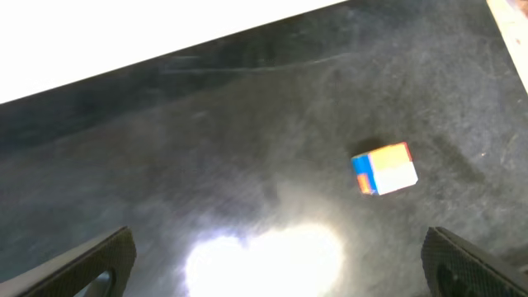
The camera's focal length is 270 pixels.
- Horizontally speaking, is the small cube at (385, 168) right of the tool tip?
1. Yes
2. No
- 1.
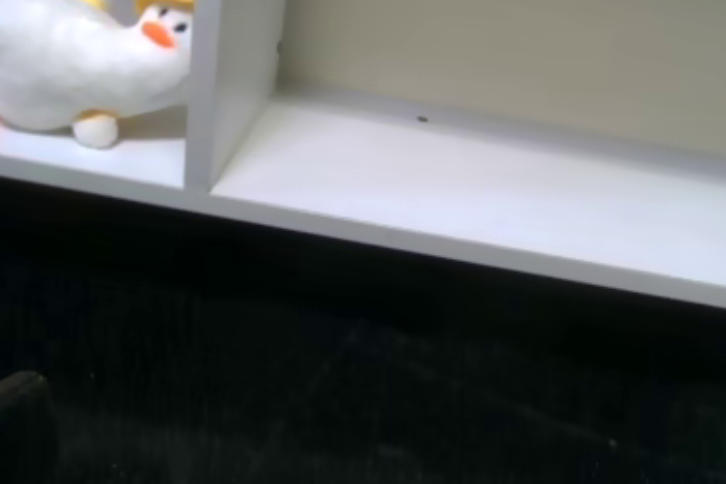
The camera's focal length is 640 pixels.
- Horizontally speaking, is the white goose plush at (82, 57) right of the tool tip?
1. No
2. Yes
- 1.
